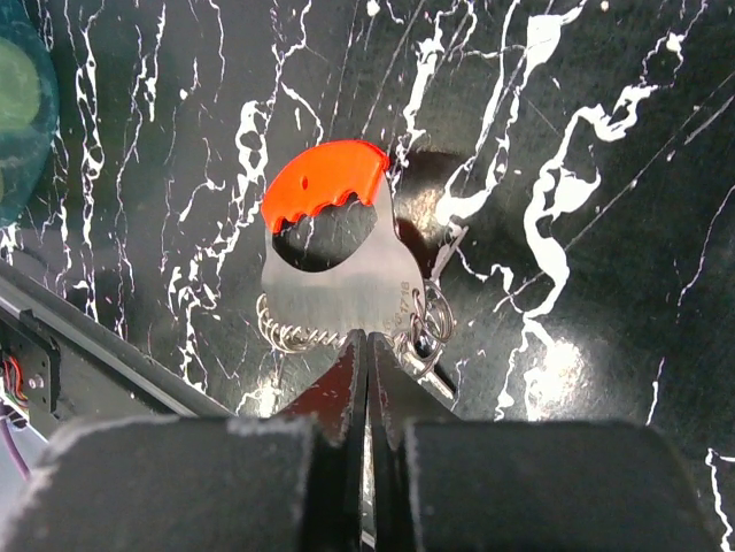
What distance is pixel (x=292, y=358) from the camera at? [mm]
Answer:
273 mm, roughly.
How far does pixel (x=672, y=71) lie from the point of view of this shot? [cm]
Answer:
Maybe 15.8 cm.
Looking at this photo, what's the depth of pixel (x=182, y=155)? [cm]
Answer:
The camera is 28.7 cm from pixel (x=182, y=155).
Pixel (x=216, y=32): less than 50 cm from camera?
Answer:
Yes
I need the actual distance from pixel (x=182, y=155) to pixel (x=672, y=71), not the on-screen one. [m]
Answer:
roughly 0.263 m
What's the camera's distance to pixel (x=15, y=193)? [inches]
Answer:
14.4 in, roughly.
